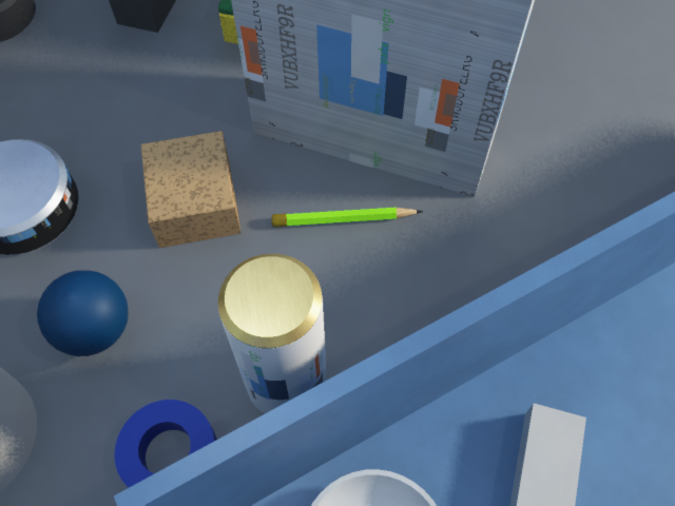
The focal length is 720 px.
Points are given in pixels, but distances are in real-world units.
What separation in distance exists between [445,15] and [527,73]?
0.22 metres

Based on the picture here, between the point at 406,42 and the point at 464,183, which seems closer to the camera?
the point at 406,42

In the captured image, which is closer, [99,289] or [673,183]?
[99,289]

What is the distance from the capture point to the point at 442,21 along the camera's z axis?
0.42 metres

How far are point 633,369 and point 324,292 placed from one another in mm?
215

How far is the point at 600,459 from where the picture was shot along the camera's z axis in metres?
0.45

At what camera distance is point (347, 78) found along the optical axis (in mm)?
486

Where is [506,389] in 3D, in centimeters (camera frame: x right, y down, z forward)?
(11.1, 9.0, 47.4)

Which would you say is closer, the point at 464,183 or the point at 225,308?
the point at 225,308

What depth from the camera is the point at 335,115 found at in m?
0.52

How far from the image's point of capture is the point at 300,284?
0.37m

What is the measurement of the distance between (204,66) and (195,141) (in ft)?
0.38

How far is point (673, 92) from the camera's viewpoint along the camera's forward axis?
601 mm

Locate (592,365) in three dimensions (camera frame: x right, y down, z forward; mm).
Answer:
(170, 75, 482)

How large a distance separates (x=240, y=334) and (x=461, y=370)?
15.4cm

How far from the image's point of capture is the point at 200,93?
0.60 metres

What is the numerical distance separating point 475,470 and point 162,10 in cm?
46.3

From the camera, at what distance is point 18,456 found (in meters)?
0.45

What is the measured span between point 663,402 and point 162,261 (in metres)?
0.36

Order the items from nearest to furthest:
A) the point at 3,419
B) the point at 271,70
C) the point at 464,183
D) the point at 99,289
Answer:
1. the point at 3,419
2. the point at 99,289
3. the point at 271,70
4. the point at 464,183

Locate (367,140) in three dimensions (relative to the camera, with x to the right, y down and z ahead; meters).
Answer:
(0.022, -0.084, 0.537)

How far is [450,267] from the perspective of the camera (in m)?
0.52

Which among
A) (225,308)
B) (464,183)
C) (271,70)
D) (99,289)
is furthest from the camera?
(464,183)
